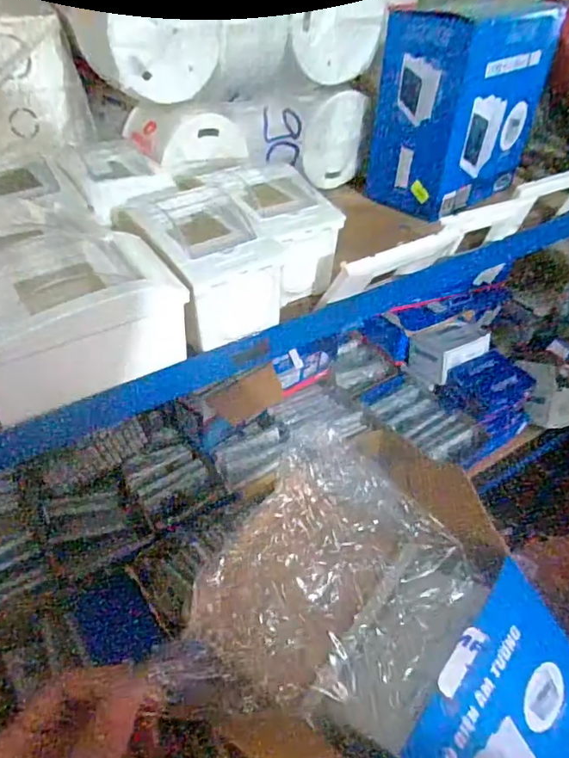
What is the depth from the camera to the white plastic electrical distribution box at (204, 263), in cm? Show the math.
Opposite edges: (168, 191), (258, 332)
Physical size parallel to the image plane: about 11.9 cm
Apparent size = sqrt((258 - 168)^2 + (332 - 191)^2) = 167 px
Focal length: about 530 px
Distance = focal length * physical size / apparent size = 530 * 11.9 / 167 = 37.8 cm
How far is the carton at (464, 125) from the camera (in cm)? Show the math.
Opposite edges: (432, 10), (432, 222)
Physical size parallel to the image plane: about 21.4 cm
Apparent size = 222 - 10 = 212 px
Distance = focal length * physical size / apparent size = 530 * 21.4 / 212 = 53.5 cm
